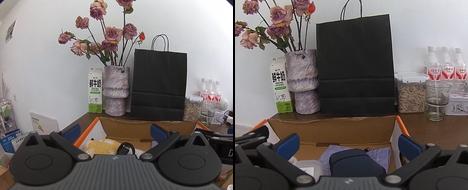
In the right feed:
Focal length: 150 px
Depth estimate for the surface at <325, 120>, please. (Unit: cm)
Approx. 33.9cm
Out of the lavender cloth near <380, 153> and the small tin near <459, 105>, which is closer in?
The lavender cloth
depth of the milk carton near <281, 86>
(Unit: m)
Approx. 0.577m
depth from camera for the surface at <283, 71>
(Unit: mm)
Approx. 564mm
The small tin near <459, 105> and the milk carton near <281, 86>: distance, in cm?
Approx. 67.8cm
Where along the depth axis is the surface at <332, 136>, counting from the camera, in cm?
Approx. 34.9cm
